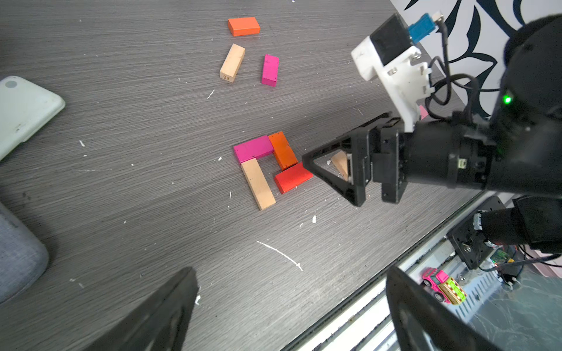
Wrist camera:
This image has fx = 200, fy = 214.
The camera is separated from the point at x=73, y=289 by 21.4 centimeters.
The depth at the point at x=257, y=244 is 28.3 centimeters.
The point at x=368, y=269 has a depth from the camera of 31.7 centimeters.
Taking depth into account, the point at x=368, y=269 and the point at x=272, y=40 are 46.7 centimeters apart.
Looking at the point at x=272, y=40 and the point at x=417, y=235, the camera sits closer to the point at x=417, y=235.
